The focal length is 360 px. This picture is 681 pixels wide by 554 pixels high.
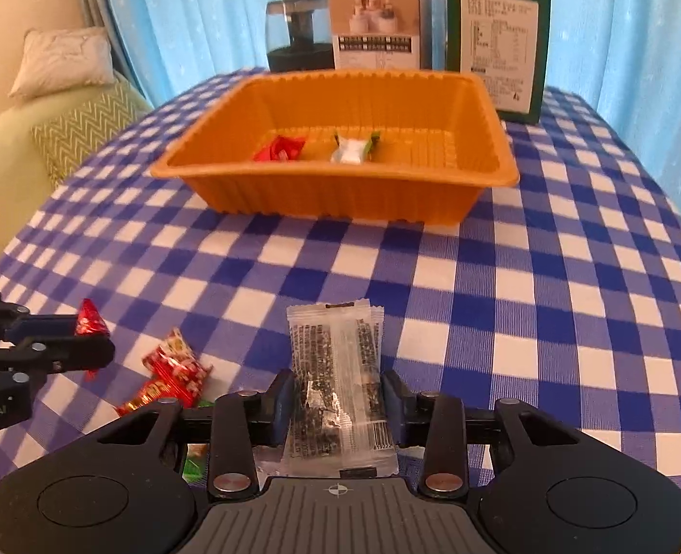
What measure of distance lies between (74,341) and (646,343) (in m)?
0.338

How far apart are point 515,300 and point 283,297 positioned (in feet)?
0.505

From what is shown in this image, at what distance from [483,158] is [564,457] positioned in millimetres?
247

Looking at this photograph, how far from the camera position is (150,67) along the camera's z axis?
1.129 metres

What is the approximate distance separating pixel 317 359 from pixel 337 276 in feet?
0.359

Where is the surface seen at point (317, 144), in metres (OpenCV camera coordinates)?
(-0.025, -0.145, 0.377)

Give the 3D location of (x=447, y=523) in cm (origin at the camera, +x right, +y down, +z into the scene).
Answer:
(1.7, 3.8, 4.5)

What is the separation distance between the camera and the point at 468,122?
318 millimetres

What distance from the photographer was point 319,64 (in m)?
0.540

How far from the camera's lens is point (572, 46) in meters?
0.479

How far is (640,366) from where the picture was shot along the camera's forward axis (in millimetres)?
169

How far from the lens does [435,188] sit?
0.233 metres

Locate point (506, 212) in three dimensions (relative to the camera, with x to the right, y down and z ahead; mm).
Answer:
(140, -55, 280)

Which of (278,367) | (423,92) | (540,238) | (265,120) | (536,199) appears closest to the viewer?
(278,367)

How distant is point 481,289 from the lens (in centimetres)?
22.7

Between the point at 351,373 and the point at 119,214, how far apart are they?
0.332 metres

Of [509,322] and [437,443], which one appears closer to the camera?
[437,443]

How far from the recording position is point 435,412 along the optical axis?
82 millimetres

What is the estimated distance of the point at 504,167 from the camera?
0.214m

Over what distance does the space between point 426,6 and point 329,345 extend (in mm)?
502

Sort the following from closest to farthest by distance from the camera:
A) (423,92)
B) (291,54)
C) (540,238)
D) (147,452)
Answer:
(147,452), (540,238), (423,92), (291,54)

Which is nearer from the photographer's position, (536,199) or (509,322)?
(509,322)

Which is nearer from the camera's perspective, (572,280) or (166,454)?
(166,454)
